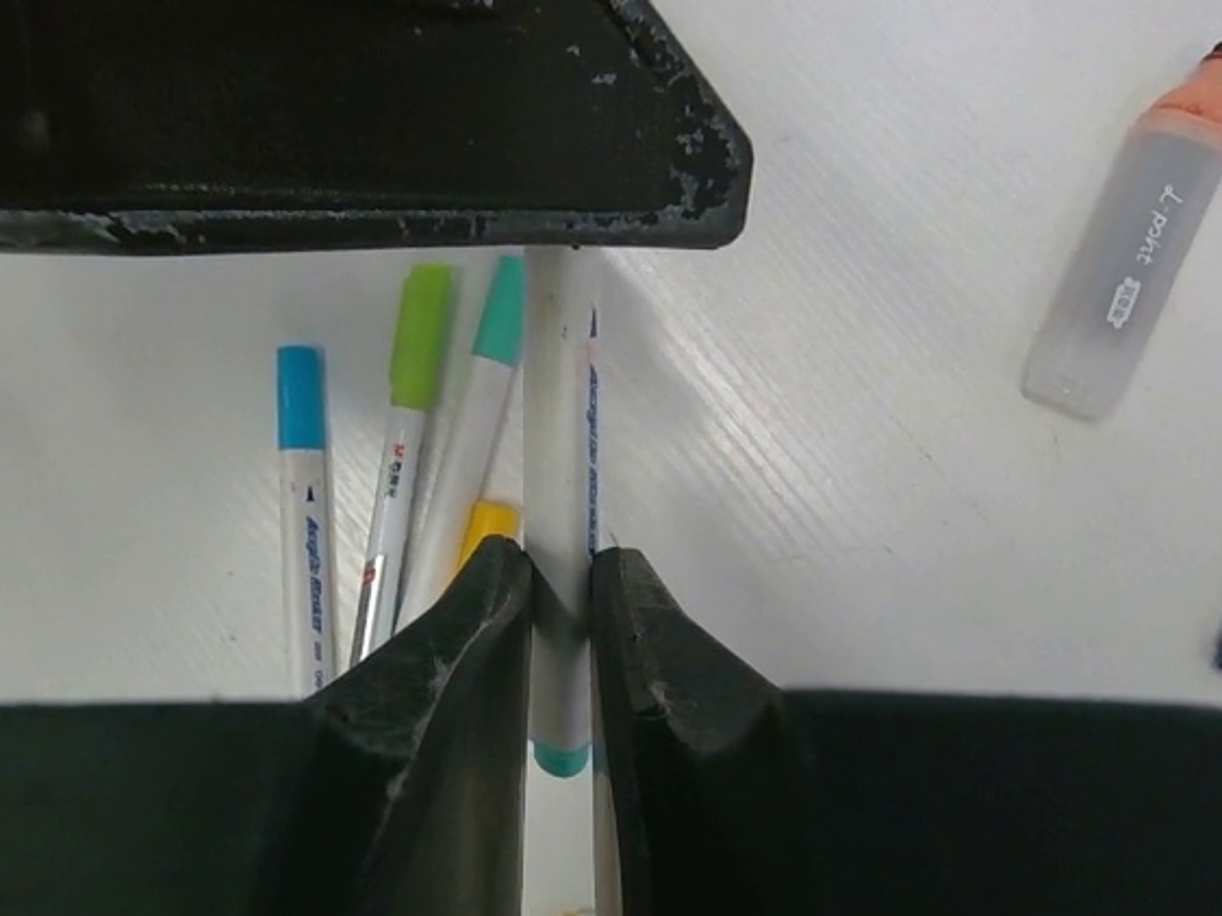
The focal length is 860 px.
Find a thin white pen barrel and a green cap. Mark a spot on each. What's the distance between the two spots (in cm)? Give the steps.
Thin white pen barrel: pixel (307, 535), depth ≈ 24.3 cm
Green cap: pixel (426, 300), depth ≈ 24.2 cm
Offset across the image ≈ 7.5 cm
Depth offset = 24.3 − 24.2 = 0.1 cm
Distance = √(offset across the image² + depth offset²) = √(7.5² + 0.1²) = 7.5 cm
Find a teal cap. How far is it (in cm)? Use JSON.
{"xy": [504, 313], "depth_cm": 23.9}
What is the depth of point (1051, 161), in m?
0.23
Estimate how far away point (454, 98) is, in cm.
8.8
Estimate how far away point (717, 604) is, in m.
0.23
